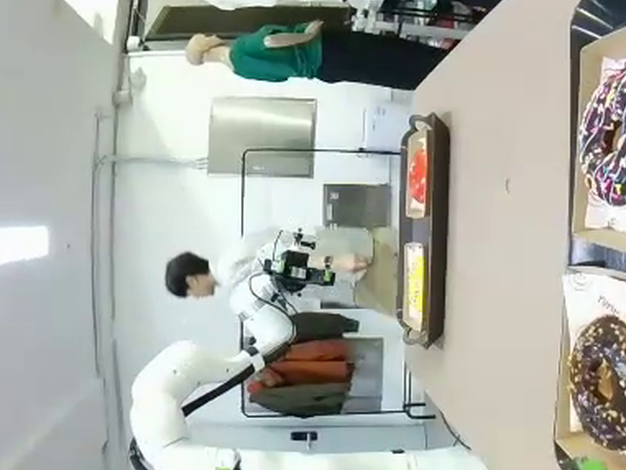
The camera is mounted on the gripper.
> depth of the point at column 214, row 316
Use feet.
13.9 ft
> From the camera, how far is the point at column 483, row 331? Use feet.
2.4 ft
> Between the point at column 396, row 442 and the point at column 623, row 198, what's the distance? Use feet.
14.3 ft
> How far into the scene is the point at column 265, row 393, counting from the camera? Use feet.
13.4 ft
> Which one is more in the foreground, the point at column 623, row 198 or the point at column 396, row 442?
The point at column 623, row 198
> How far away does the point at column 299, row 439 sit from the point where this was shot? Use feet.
14.3 ft
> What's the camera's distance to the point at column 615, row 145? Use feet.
1.1 ft
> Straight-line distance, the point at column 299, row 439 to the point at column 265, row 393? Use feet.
1.8 ft
